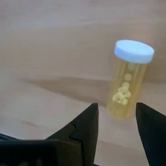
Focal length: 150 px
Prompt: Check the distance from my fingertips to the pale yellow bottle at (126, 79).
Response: 25 millimetres

